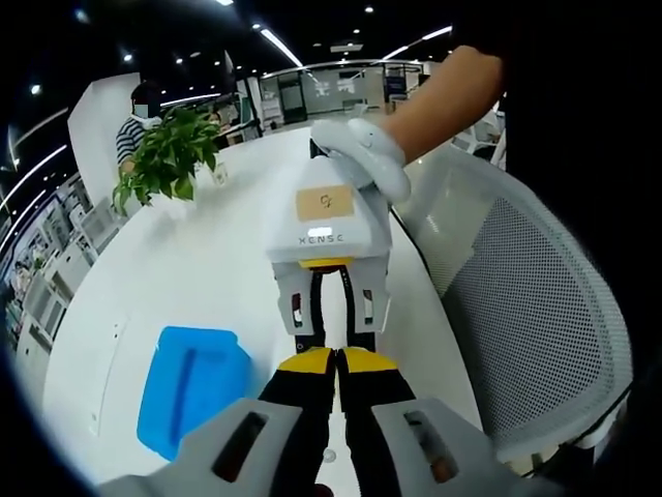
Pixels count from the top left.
Q1. Measure the straight-line distance from pixel (361, 77) to pixel (491, 172). In cm, please.
A1. 635.0 cm.

Q2. What's farther from the viewpoint: pixel (446, 244) or pixel (160, 154)?
A2. Pixel (160, 154).

Q3. From pixel (243, 247), how far is pixel (446, 244) (cm)?
A3. 36.1 cm.

Q4. How big is the depth gap between pixel (243, 247) and pixel (470, 334) (cm)?
A4. 17.7 cm.

Q5. If I'm looking through this camera, how far away is pixel (404, 77) (cm)?
A5. 439.9 cm.

Q6. Camera-to-pixel (491, 172) range (cm)?
A6. 22.8 cm.

Q7. distance from camera to pixel (361, 77) (cm)?
A7. 457.7 cm.

